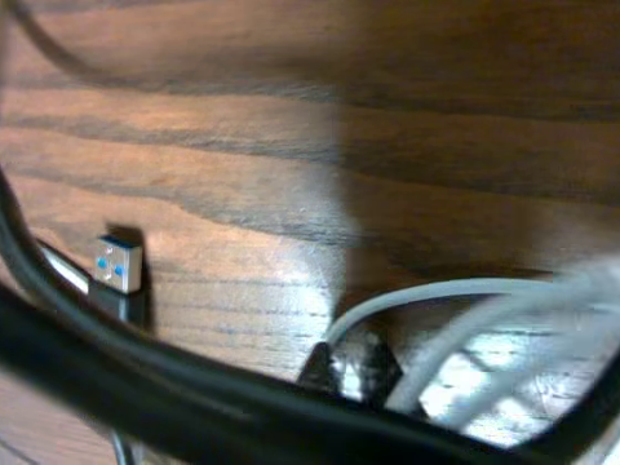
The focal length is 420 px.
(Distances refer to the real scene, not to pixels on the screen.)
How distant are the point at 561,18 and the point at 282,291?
0.078 meters

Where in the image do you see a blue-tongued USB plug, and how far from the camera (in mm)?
[122,262], 114 mm

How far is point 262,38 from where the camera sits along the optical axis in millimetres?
81

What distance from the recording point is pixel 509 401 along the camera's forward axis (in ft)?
0.300

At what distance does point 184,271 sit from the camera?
0.111 metres

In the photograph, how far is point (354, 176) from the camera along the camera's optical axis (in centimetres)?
8.5

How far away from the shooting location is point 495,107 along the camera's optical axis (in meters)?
0.071

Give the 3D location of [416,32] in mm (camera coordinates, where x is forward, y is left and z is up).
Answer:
(71, -18, 35)

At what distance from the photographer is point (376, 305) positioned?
9.4 cm

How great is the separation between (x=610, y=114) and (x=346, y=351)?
0.238 ft

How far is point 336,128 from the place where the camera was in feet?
0.270

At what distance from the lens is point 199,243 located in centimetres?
10.6

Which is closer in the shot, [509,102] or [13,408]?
[509,102]

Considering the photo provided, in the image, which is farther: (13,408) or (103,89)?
(13,408)

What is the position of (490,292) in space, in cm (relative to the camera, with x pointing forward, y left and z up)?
(8.4, -3.7, -1.2)

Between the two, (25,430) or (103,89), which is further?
(25,430)

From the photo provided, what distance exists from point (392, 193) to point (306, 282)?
0.030 meters

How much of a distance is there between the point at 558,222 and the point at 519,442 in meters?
0.055
